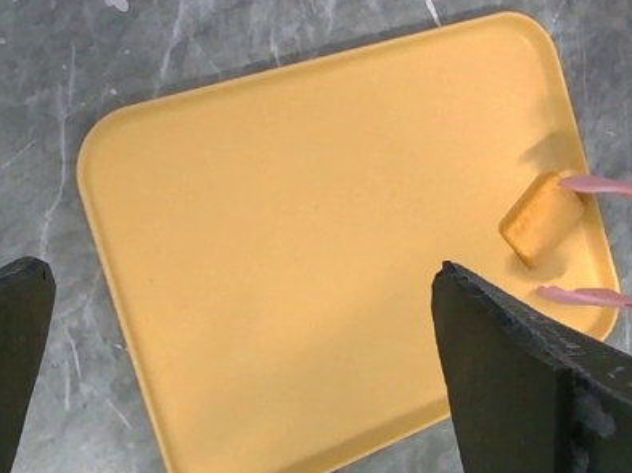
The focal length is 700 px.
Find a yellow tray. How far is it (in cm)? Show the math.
Position in the image: (290, 187)
Edge pixels: (302, 63), (404, 437)
Size in the image = sqrt((404 - 302)^2 + (437 - 63)^2) = 388 px
Physical size ≈ 22.7 cm
Distance = focal length * physical size / size in the image = 700 * 22.7 / 388 = 41.0 cm
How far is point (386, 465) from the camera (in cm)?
40.8
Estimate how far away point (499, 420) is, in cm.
10.7
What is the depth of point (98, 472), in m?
0.36
